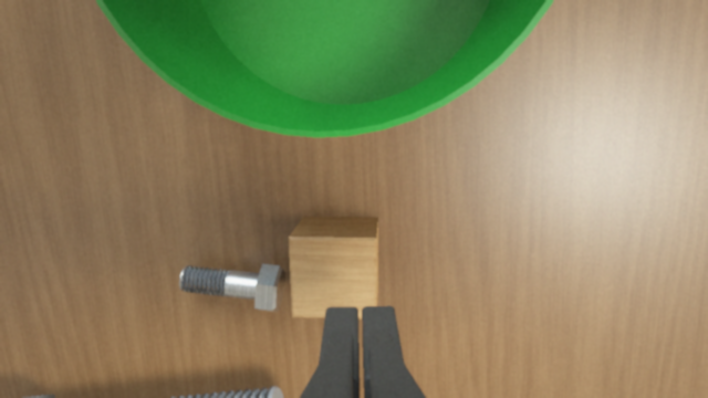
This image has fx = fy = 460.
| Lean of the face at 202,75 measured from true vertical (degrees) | 4° |
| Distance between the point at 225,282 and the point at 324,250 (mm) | 44 mm |
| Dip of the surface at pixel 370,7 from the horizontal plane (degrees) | 0° |
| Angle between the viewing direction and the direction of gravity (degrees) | 13° |
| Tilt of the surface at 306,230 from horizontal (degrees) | 90° |
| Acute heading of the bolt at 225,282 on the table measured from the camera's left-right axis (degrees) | 5° |
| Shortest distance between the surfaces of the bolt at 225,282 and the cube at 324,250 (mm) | 7 mm |
